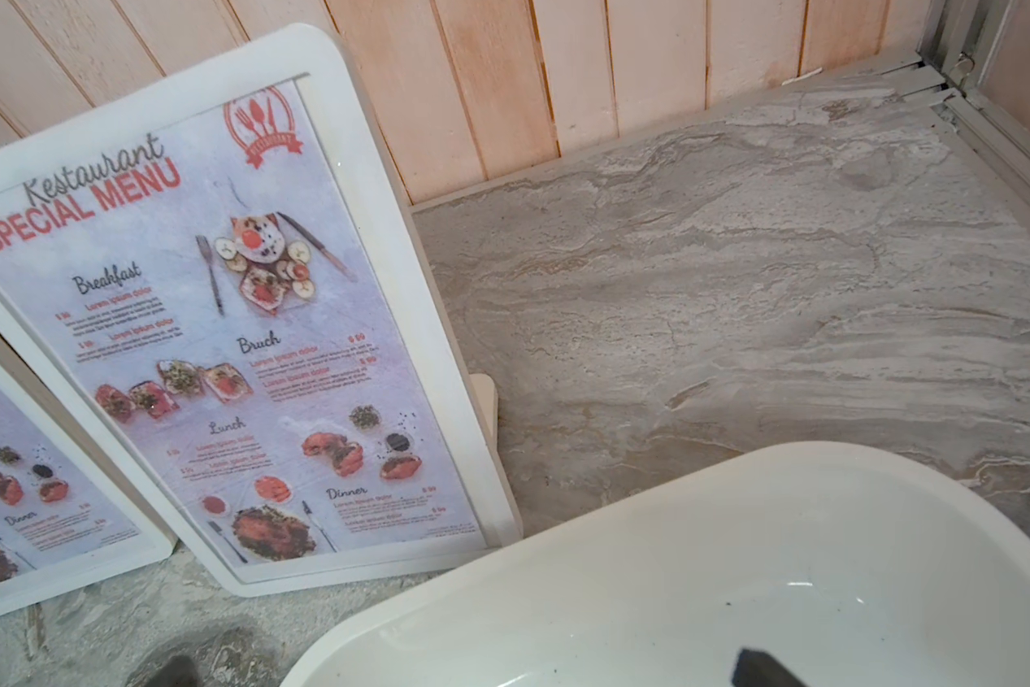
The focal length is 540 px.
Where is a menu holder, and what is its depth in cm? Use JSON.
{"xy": [182, 245], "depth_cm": 18.8}
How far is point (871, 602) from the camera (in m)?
0.199
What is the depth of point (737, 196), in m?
0.351
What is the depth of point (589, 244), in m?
0.372
